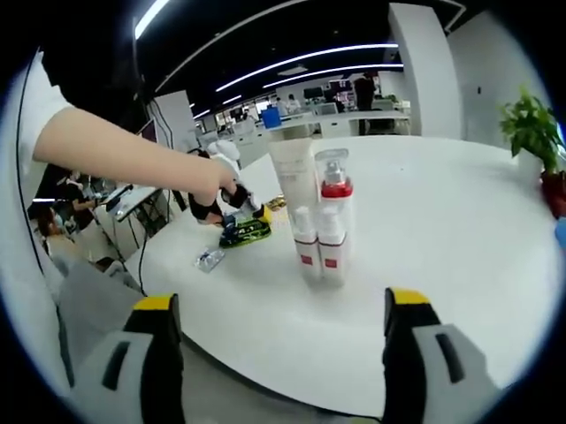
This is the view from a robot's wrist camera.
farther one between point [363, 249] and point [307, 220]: point [363, 249]
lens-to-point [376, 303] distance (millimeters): 191
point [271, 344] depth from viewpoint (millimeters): 181
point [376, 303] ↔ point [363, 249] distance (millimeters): 102
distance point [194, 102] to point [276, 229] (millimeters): 5904
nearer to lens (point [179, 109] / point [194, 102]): point [179, 109]
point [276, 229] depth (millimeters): 389
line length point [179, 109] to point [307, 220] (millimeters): 4752
